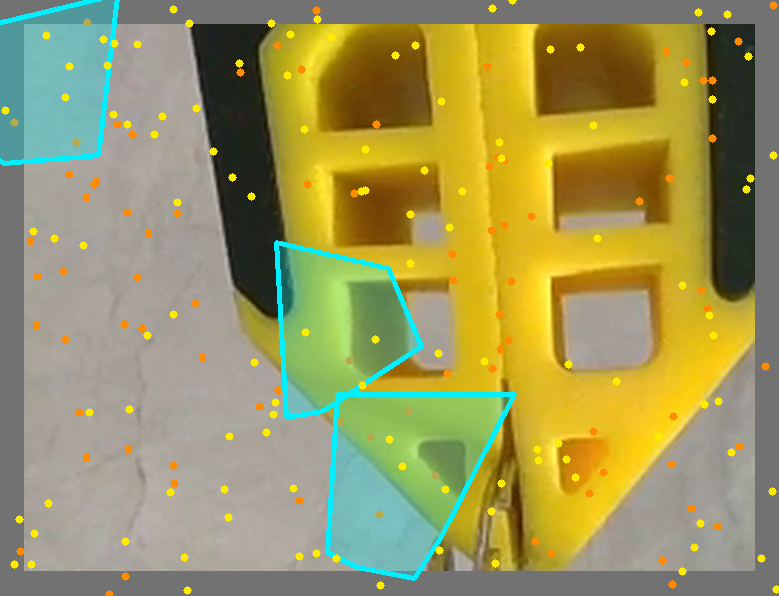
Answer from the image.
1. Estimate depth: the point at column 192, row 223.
42.0 centimeters
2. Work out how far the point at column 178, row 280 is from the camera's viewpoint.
40.4 centimeters
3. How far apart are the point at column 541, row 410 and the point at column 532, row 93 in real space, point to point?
2.9 centimeters
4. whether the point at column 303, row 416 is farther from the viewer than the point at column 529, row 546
Yes
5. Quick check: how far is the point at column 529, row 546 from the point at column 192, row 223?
32.9 centimeters
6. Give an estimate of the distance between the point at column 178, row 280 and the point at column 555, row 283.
31.7 centimeters
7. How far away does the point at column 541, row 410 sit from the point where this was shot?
10.3 centimeters
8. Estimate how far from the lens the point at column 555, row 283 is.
10.0 centimeters
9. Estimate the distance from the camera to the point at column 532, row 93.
9.5 centimeters
